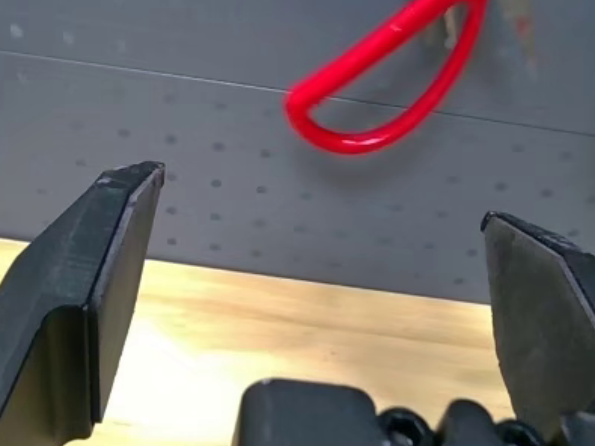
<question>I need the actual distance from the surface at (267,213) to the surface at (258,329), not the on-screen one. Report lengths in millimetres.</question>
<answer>About 63 mm</answer>
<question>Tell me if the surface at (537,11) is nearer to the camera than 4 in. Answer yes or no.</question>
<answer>No</answer>
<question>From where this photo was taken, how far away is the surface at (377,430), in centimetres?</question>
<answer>About 6.5 cm</answer>
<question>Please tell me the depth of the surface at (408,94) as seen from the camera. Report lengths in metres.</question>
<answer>About 0.263 m</answer>
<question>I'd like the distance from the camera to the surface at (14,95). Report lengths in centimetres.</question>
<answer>About 28.1 cm</answer>
